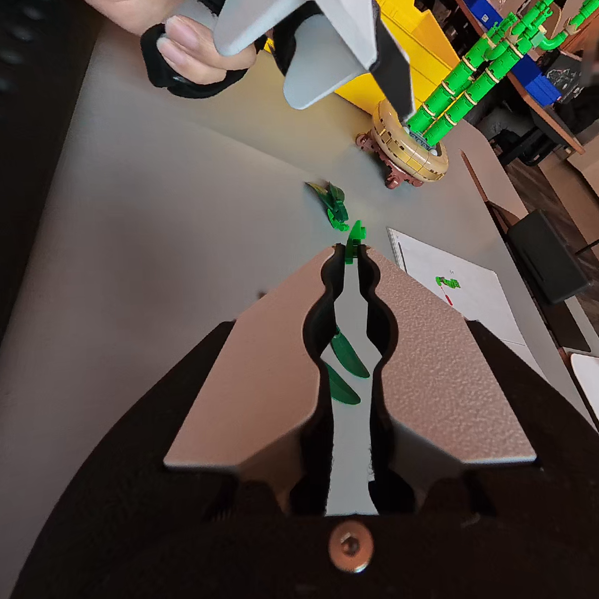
What is the depth value of the spot at (40, 438)?
153 mm.

Compared with the spot at (122, 202), is the spot at (209, 118) closer to the camera?
No.

Measure the spot at (122, 202) to the spot at (21, 197), straight line.
50 mm.

Check whether the distance from the camera to the spot at (521, 11) exceeds 2000 mm.
Yes.

Please estimate how far the spot at (40, 438) lies from the spot at (209, 118).
234 mm.

how far away is the spot at (13, 328) from the camera in this shot
166 mm.

In this image, is the spot at (21, 197) over 230 mm away from the camera?
No.

Compute the depth of the spot at (584, 396) in camera coordinates.
399 mm.

